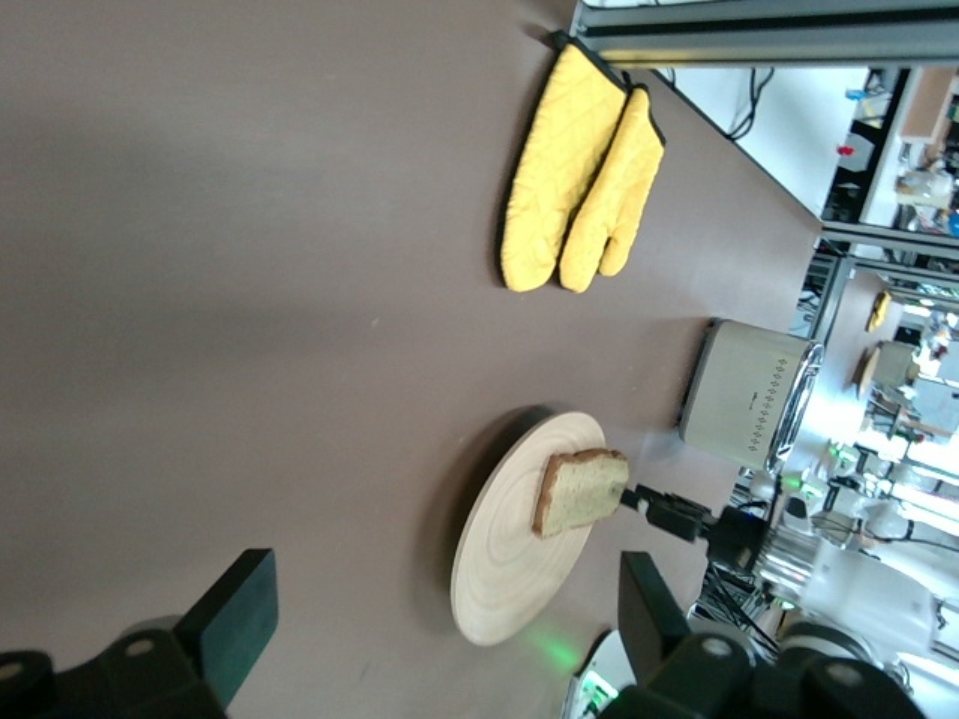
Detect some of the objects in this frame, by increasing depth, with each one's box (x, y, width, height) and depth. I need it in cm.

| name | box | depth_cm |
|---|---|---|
| yellow oven mitt | [500, 37, 126, 255] | 55.4 |
| yellow oven mitt | [560, 85, 105, 207] | 63.2 |
| round wooden plate | [451, 412, 154, 234] | 71.8 |

